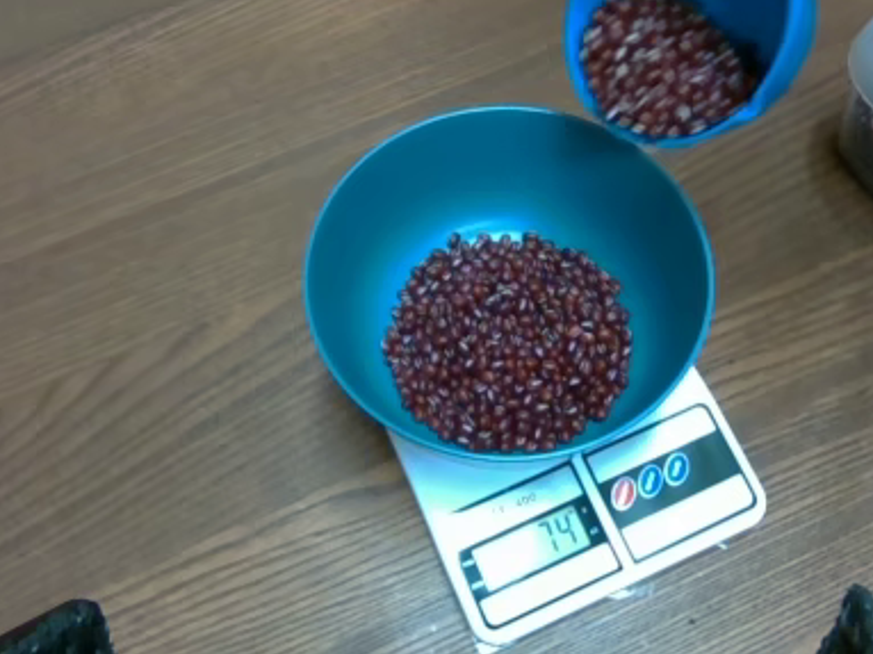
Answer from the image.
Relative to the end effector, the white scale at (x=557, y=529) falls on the right.
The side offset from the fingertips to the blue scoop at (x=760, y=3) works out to 104 mm right.
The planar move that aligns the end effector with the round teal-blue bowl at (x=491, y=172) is 7 mm right and 6 mm up.
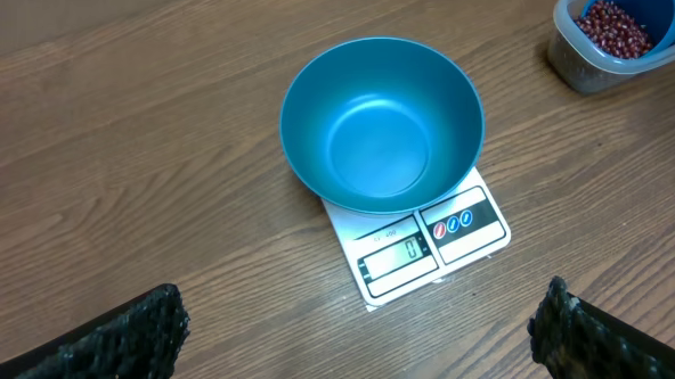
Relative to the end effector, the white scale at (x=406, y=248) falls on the right.
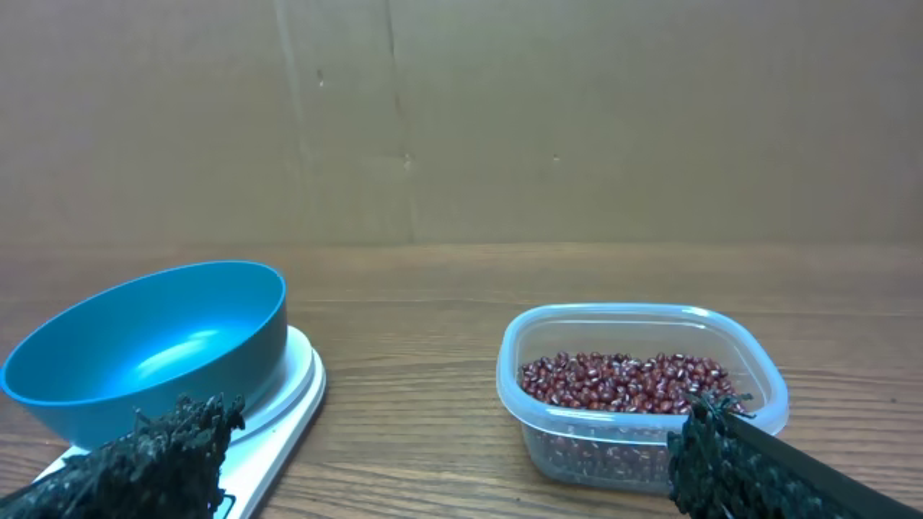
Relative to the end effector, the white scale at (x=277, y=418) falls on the left.
